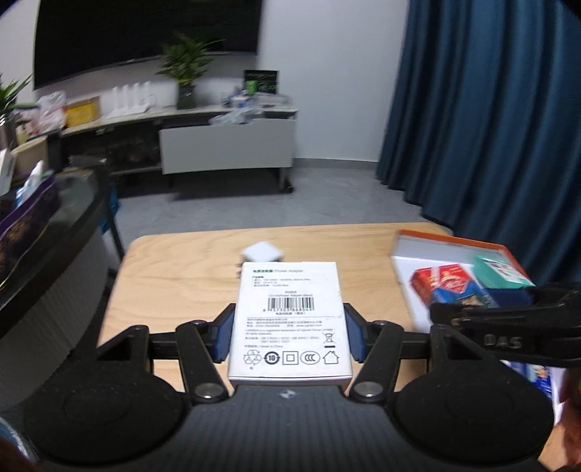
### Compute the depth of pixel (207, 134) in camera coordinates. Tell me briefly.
36.9 in.

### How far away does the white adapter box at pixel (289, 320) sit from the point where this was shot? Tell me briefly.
About 4.7 in from the camera.

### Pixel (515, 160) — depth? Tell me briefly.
28.3 in from the camera.

